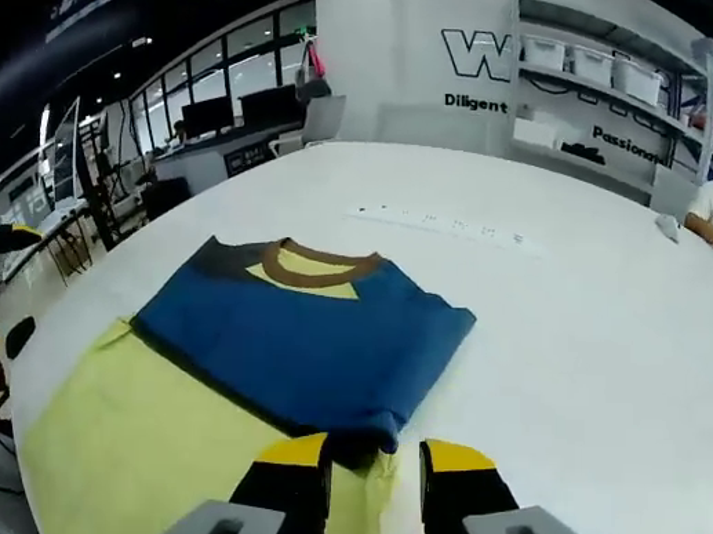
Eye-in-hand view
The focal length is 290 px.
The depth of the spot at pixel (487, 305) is 24 cm.
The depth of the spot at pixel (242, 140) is 197 cm.
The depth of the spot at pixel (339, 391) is 17 cm.
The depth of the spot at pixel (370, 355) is 20 cm.
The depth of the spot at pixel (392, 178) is 57 cm.
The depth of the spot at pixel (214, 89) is 350 cm.
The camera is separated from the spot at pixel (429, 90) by 215 cm.
